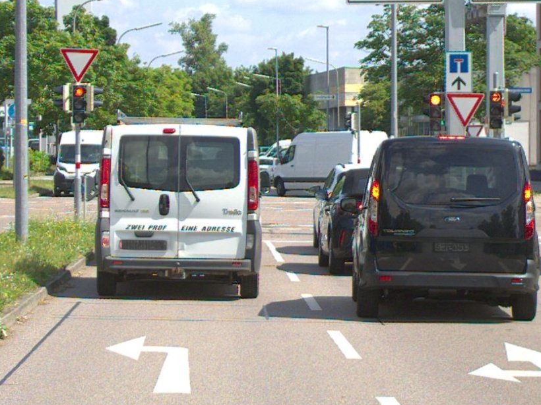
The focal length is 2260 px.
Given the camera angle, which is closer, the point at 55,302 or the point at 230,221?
the point at 55,302

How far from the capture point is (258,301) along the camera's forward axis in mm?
25316

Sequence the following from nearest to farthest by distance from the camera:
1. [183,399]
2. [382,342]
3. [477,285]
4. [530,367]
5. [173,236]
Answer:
[183,399], [530,367], [382,342], [477,285], [173,236]

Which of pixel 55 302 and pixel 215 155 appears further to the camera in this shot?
pixel 215 155

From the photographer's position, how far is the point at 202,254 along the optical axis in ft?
82.3

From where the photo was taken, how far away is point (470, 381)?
16.3m

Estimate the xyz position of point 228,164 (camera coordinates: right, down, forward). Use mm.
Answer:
(-504, -456, 27247)

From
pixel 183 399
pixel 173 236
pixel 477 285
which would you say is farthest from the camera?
pixel 173 236

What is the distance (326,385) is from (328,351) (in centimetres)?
303

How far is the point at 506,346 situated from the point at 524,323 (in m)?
2.95

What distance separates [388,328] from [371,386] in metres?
6.17

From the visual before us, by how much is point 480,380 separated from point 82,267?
43.2 feet

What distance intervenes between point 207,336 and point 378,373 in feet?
11.8

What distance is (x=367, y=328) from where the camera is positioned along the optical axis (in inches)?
839

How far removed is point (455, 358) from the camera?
720 inches

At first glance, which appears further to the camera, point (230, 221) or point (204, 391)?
point (230, 221)

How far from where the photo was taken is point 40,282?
24.7 m

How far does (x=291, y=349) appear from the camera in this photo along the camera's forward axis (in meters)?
19.0

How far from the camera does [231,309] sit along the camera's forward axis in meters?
24.0

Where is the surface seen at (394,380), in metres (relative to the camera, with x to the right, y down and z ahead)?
(0.89, 1.26, 16.13)

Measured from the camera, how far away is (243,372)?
16.5 m

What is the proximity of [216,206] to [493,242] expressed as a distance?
409 cm

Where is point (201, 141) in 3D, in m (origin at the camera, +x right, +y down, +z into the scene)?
(-0.76, -0.68, 25.12)
